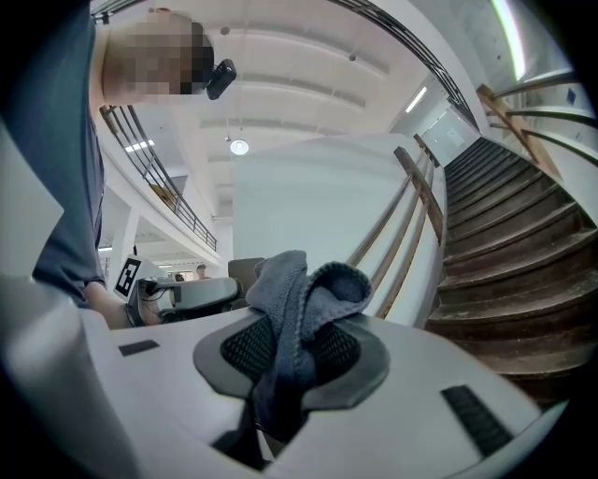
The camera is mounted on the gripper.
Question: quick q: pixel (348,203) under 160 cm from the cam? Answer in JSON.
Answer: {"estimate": true}

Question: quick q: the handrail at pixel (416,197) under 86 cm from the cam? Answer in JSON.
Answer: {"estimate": false}

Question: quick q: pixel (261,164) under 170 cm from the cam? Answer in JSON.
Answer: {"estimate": true}

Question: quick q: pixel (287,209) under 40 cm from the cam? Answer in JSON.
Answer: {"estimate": false}

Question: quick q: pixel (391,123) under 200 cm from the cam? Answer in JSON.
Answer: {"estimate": false}

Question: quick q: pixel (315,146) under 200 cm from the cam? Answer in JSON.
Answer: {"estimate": true}

